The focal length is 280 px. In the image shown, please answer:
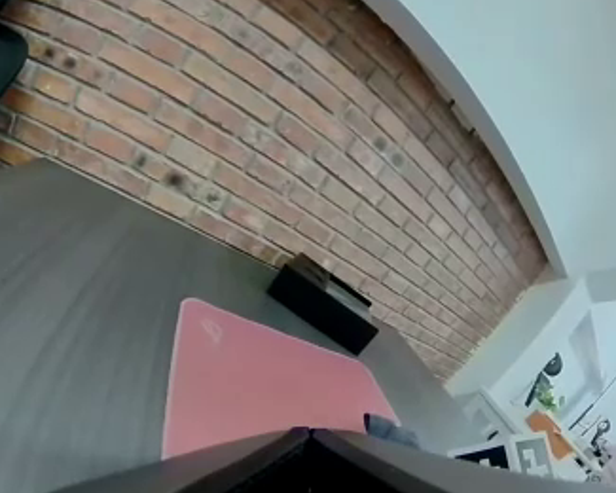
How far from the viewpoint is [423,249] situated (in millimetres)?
939

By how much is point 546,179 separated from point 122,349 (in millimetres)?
1188

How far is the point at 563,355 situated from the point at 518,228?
1.792m

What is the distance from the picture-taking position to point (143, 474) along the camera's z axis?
0.179 ft

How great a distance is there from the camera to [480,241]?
39.83 inches

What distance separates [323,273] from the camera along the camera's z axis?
29.42 inches

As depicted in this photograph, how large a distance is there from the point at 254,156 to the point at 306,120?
0.494ft

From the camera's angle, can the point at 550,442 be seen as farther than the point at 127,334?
Yes

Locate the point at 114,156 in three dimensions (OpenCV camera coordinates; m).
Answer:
(-0.433, -0.217, 0.578)

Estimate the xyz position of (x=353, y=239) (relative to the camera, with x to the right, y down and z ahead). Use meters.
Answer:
(0.134, -0.021, 0.845)

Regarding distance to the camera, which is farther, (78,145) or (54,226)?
(78,145)

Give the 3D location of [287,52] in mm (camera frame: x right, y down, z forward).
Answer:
(-46, -450, 613)

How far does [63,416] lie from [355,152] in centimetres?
76.9

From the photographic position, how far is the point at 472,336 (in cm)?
124.7

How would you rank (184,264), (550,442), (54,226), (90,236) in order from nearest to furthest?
1. (54,226)
2. (90,236)
3. (184,264)
4. (550,442)

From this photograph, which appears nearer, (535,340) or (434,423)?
(434,423)

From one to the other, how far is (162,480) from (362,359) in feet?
2.000

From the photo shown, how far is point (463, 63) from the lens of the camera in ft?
1.950

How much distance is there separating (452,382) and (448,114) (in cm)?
127.4

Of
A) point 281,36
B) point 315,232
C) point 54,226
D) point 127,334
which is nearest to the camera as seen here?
point 127,334

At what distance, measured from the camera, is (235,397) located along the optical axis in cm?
29.1

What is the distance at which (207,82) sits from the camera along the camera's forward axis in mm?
590

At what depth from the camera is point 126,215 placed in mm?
532
